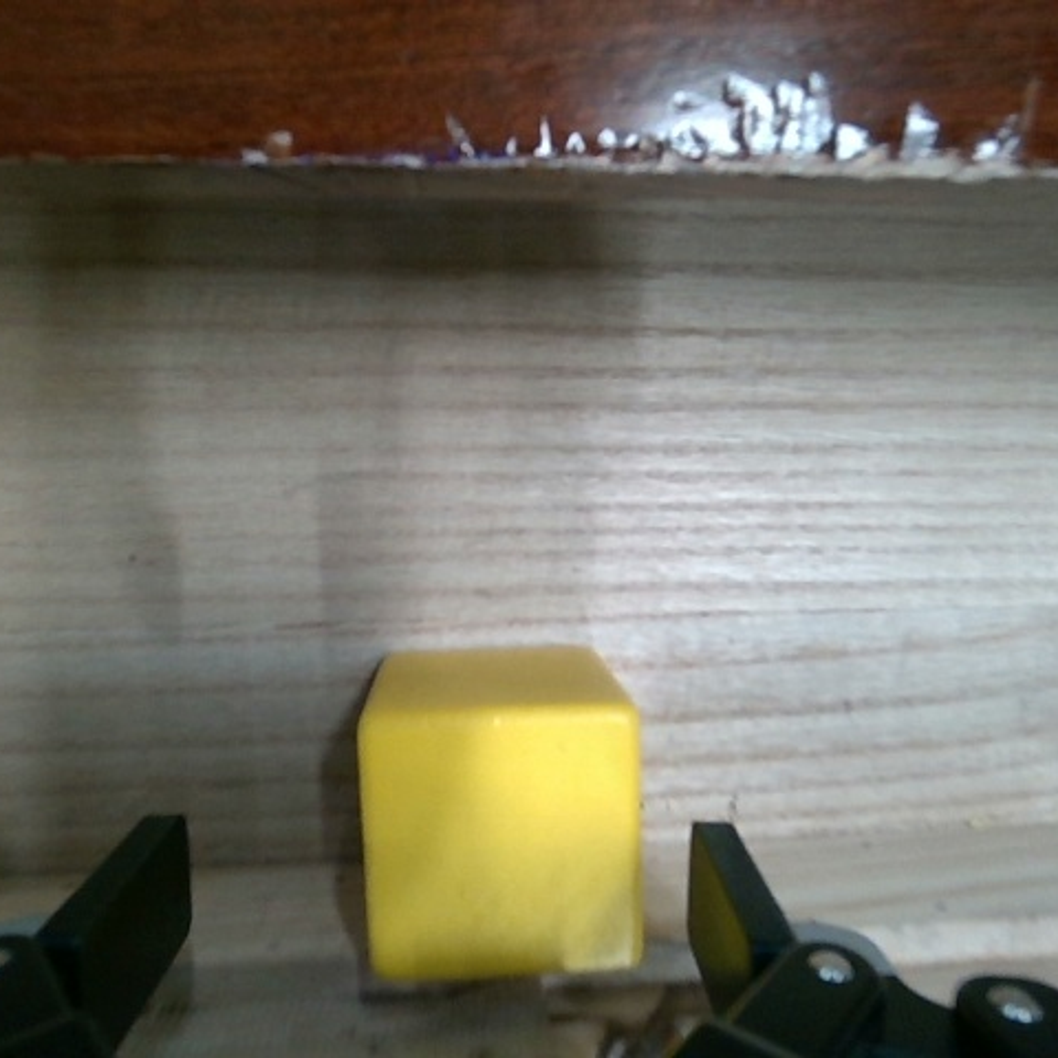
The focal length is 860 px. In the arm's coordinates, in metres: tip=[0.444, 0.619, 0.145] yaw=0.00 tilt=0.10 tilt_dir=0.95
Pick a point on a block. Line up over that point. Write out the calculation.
Block: at (499, 838)
Going straight down, the gripper lands at: (447, 842)
Offset right in the image ≈ 0.009 m
Offset up in the image ≈ 0.004 m
Image right, in the arm's axes = (cos(yaw), sin(yaw)) = (cos(0.00), sin(0.00)) = (1.000, 0.000)
Image up, in the arm's axes = (-sin(yaw), cos(yaw)) = (0.000, 1.000)
Move = offset right * image right + offset up * image up = 0.009 * (1.000, 0.000) + 0.004 * (0.000, 1.000) = (0.009, 0.004) m
Goal = tip + move = (0.444, 0.619) + (0.009, 0.004) = (0.453, 0.623) m
Length of the move = sqrt(0.009^2 + 0.004^2) = 0.010 m
Lined up to begin with (within 0.02 m)? 0.010 < 0.02, so yes
